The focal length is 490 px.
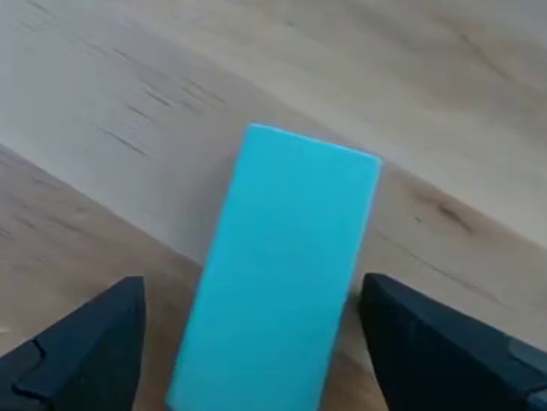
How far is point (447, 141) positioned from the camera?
12.3 cm

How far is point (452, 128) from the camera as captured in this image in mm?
123

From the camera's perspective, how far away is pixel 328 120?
0.397 ft

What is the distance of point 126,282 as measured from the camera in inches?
3.85

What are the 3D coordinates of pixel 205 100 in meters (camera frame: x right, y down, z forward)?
(-0.017, -0.026, 0.120)

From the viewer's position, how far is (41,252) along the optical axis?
0.111 m

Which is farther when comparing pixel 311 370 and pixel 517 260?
pixel 517 260

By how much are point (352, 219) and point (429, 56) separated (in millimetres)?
52

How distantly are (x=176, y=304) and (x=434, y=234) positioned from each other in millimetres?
62

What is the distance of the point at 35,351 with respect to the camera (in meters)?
0.067

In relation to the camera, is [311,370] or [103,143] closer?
[311,370]

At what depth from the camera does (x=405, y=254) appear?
0.118 m

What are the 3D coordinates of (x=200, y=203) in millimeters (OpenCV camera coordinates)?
(-18, 0, 116)

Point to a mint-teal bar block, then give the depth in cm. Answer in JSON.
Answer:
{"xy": [279, 290], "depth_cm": 9.6}

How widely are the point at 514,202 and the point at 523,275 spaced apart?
17mm

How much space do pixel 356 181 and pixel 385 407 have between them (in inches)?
2.04

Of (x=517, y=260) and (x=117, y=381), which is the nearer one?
(x=117, y=381)

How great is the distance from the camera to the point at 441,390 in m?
0.078
